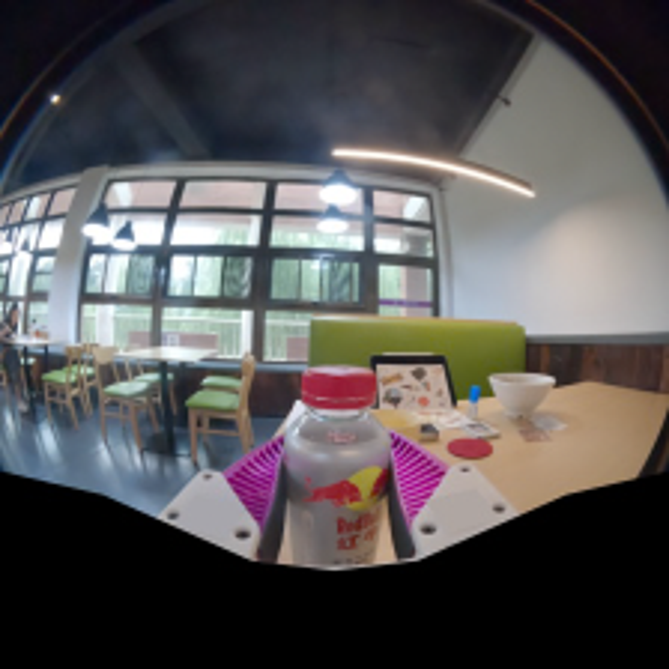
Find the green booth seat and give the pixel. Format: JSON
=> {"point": [374, 341]}
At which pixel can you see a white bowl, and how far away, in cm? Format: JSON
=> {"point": [521, 392], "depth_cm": 49}
